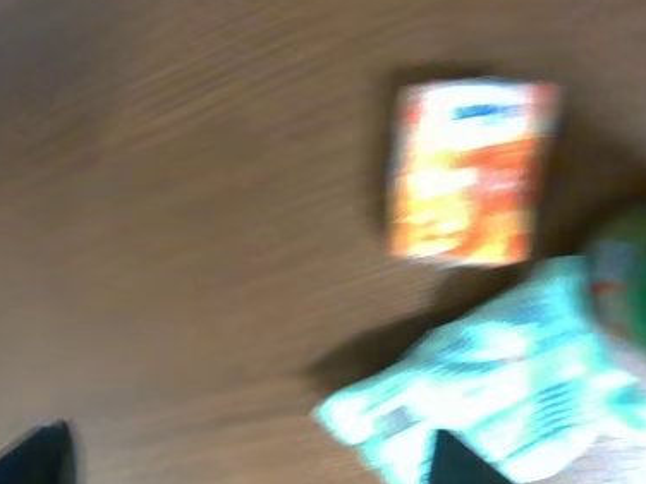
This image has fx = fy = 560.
Need to know if the surface at column 499, row 86 is further from the camera than the surface at column 146, row 441.
No
what is distance of the surface at column 323, row 112 to the camera
280 mm
What's the distance from my viewpoint to the surface at column 36, row 119?
296 mm
How much distance lies between the surface at column 499, row 86 and the surface at column 323, row 112, point to point?
79 mm
In this picture, how far from the camera is the surface at column 2, row 349?
312 mm
Where along the depth axis is the surface at column 172, row 359, counting from the camera?
300 mm
Estimate the camera's range to the surface at column 566, row 471.
284 mm
